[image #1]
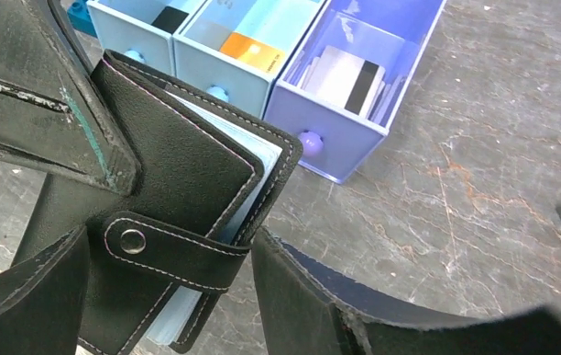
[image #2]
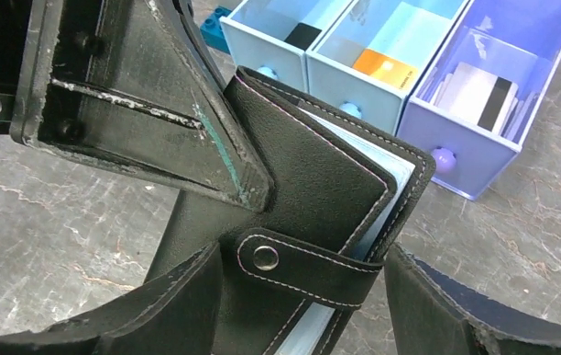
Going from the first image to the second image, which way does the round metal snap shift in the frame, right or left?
right

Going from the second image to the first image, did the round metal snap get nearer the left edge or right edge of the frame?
left edge

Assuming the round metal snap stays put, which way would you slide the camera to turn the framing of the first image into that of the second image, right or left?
left

